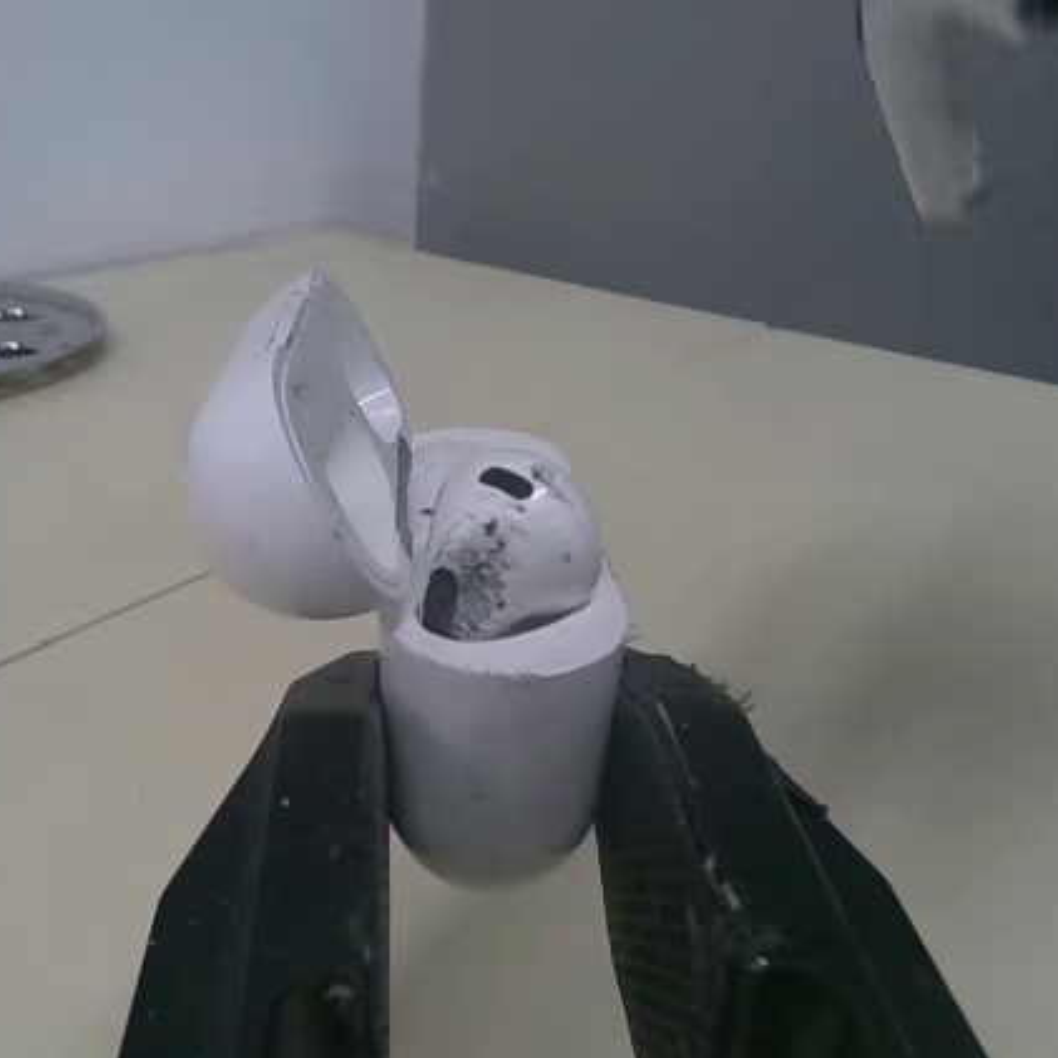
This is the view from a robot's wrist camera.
Question: Which should a helper touch first if told to work through the objects from right to left in this photo, the lid at pixel (340, 413) or the white earbud at pixel (513, 564)?
Answer: the white earbud

Question: Does the right side of the frame lie nearer to the lid at pixel (340, 413) than the left side does?
Answer: no

